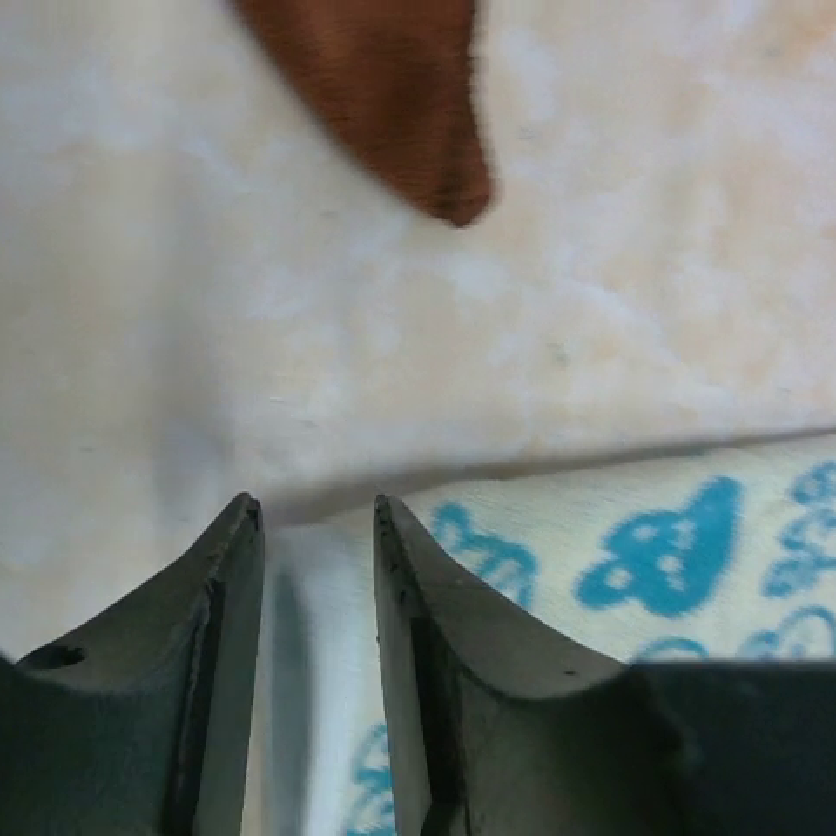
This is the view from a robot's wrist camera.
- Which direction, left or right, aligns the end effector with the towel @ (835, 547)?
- right
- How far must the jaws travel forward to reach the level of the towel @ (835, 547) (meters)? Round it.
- roughly 0.06 meters
